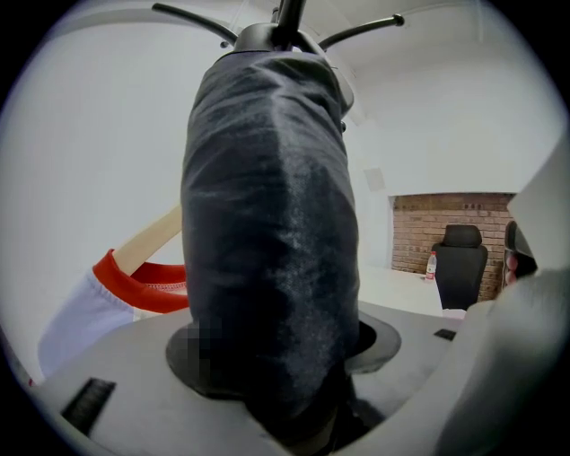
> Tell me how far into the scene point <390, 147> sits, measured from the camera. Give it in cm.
I'd estimate 103.0 cm.
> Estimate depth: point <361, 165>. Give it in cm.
Point <361, 165> sits about 105.5 cm away.
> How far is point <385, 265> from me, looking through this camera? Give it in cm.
About 114.2 cm.
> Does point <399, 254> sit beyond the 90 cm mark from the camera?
yep
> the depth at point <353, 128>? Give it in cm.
It's 99.8 cm away.
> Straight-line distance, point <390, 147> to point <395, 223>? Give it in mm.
Close to 788 mm.
